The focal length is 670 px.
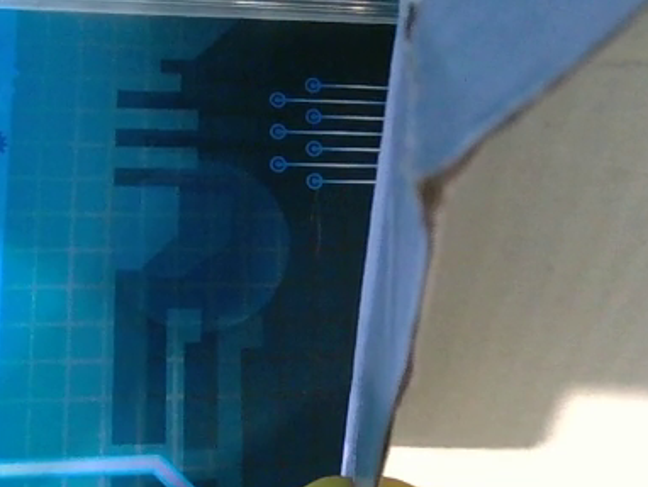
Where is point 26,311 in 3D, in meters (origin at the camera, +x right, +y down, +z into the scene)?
(-0.297, 0.068, 0.671)

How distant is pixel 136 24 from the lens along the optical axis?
2.438 feet

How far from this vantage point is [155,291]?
68.8 centimetres

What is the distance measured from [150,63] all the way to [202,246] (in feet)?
0.691

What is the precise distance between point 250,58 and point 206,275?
24.8cm

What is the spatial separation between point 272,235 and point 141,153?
0.162 meters

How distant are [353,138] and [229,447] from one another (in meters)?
0.356

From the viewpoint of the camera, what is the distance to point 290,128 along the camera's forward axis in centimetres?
73.9

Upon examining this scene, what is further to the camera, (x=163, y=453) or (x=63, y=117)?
(x=63, y=117)

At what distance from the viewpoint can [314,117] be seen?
0.745m

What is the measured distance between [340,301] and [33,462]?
341mm

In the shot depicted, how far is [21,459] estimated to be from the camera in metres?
0.643

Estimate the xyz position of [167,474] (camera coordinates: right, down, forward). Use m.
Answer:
(-0.155, 0.229, 0.654)

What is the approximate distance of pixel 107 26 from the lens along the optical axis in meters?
0.739

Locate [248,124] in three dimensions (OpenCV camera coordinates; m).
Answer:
(-0.082, -0.129, 0.734)

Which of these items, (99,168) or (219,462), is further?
(99,168)

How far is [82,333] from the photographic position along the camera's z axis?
2.207 ft

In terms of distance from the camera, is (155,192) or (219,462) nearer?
(219,462)

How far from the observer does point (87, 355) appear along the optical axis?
2.195ft

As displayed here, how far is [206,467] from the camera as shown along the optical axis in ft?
2.163

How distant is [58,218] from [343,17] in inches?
14.89
